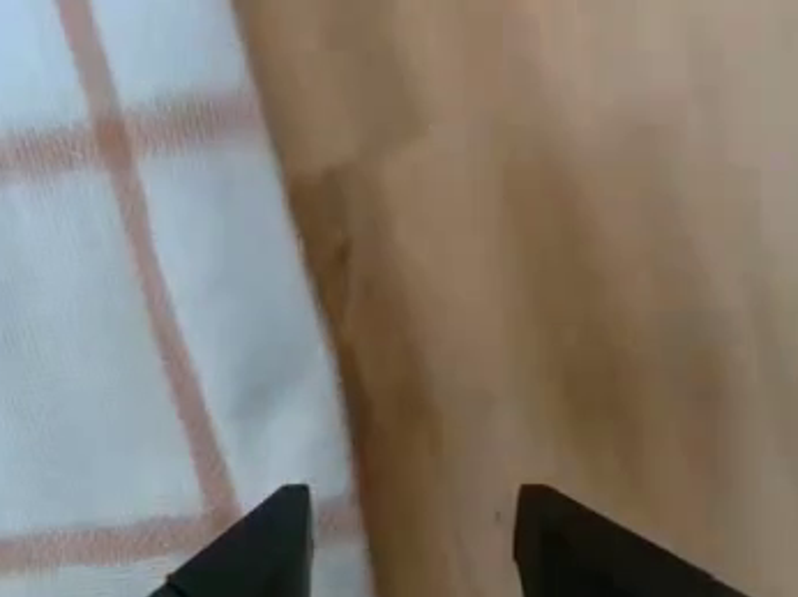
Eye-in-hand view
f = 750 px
How far is it from the fingertips to the cloth at (x=10, y=323)? No need to be exact. Don't use digits. nine centimetres
